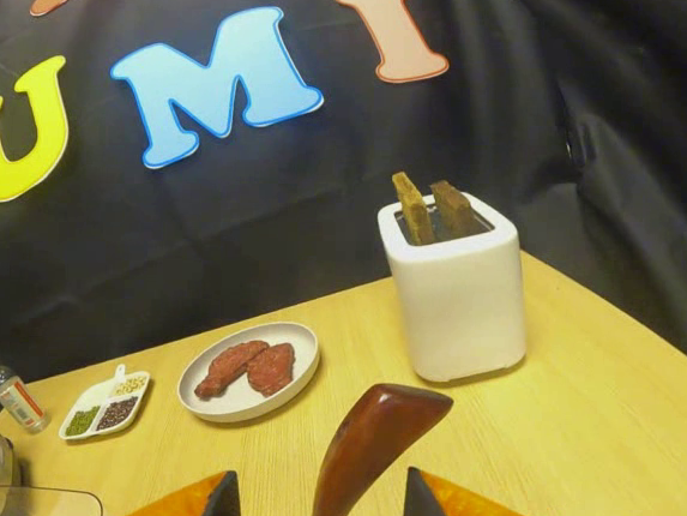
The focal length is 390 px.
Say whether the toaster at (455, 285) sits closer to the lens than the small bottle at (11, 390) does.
Yes
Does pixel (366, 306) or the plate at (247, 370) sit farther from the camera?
I think pixel (366, 306).
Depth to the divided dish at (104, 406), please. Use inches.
The depth is 18.5 inches.
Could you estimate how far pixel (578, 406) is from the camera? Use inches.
Pixel (578, 406) sits about 10.5 inches away.
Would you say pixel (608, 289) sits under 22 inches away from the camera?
No
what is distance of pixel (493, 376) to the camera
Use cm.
That's 34.5 centimeters.
